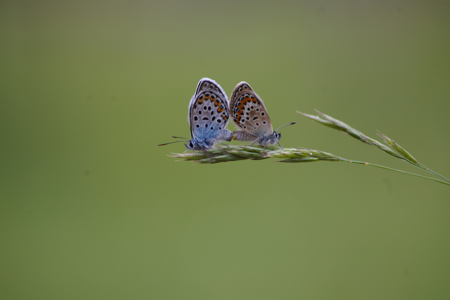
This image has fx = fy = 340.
Using depth, how far is the brown butterfly seen at 252,117 from the butterfly seen at 207,116?
Answer: 0.9 cm.
How much distance separates the camera from the spot at 210,87?
(1) 6.7 cm
(2) 3.1 cm
(3) 4.5 cm
(4) 9.9 cm
Answer: (1)
how far away is the butterfly seen at 207,116 from the camera in this shot
(1) 6.9 cm
(2) 3.9 cm
(3) 2.2 cm
(4) 12.3 cm
Answer: (1)
I'm wondering how far the spot at 232,150 is from the spot at 229,155.
Answer: 0.1 cm.
What depth would a depth sensor at the camera report for the brown butterfly seen at 252,117?
(1) 7.0 cm
(2) 13.6 cm
(3) 3.6 cm
(4) 26.6 cm
Answer: (1)
